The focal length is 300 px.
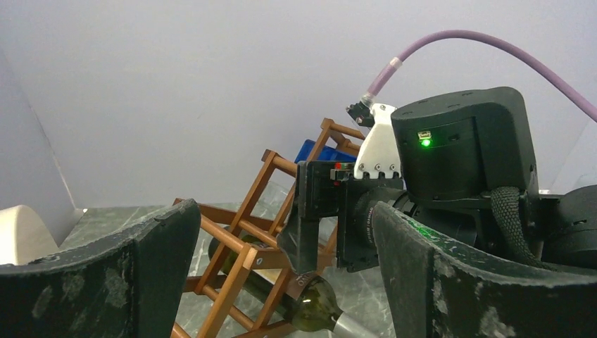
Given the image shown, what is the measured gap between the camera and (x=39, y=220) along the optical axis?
399 millimetres

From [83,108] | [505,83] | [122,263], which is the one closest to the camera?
[122,263]

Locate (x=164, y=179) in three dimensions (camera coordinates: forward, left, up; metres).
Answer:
(0.685, 0.302, -0.020)

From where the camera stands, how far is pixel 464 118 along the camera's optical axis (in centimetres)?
16.0

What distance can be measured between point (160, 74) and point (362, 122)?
1.502 feet

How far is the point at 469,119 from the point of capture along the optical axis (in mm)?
159

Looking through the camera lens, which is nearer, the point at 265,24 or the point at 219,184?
the point at 265,24

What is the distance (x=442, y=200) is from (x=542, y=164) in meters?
0.777

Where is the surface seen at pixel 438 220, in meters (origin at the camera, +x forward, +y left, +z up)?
(0.193, -0.090, -0.032)

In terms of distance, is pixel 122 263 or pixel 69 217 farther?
pixel 69 217

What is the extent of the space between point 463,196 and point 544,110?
27.15 inches

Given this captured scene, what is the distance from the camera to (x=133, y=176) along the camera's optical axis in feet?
2.215

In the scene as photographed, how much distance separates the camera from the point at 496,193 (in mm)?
162

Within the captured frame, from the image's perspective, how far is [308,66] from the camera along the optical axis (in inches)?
23.24

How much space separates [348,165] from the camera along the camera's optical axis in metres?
0.272

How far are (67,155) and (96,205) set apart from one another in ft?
0.432

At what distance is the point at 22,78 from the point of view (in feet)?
1.817
